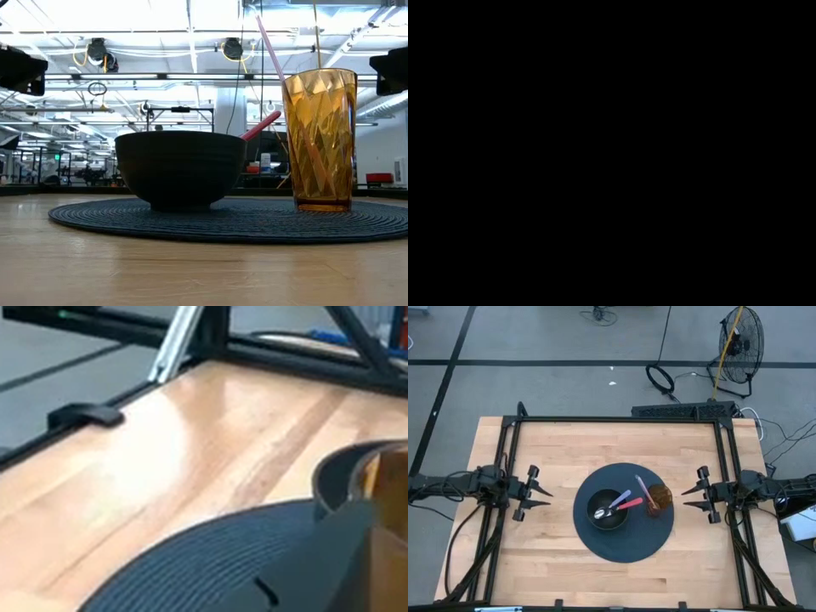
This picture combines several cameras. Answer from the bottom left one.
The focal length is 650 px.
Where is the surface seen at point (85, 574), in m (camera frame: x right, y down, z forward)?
(-0.064, 0.066, 0.411)

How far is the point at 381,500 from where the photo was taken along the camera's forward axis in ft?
0.614

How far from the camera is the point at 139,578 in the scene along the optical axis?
1.325 feet

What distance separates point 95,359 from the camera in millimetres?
3605

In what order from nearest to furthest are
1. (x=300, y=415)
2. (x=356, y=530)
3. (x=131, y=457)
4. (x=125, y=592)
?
(x=356, y=530)
(x=125, y=592)
(x=131, y=457)
(x=300, y=415)

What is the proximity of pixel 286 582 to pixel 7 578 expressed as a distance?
1.177 ft

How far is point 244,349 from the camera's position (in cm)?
81.5

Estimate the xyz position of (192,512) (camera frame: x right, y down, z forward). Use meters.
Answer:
(-0.006, 0.037, 0.482)

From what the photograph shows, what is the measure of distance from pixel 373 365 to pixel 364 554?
0.694m

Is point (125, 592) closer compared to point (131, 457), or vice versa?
point (125, 592)

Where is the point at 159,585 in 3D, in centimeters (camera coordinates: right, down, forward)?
(-2.2, 7.1, 39.8)

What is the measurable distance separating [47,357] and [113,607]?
3.352 meters

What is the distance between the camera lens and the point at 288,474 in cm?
54.0

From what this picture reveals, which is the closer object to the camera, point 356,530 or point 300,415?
point 356,530

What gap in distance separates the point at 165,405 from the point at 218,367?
14.6 cm

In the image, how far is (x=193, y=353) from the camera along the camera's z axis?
821mm

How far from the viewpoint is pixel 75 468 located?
54.0cm

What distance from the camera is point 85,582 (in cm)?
40.5

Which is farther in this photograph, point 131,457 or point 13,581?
point 131,457

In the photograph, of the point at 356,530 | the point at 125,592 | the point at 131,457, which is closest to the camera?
the point at 356,530

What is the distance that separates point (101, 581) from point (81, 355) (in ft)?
11.036

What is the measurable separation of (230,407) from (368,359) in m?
0.186

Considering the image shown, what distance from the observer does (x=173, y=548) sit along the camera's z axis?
0.433 metres
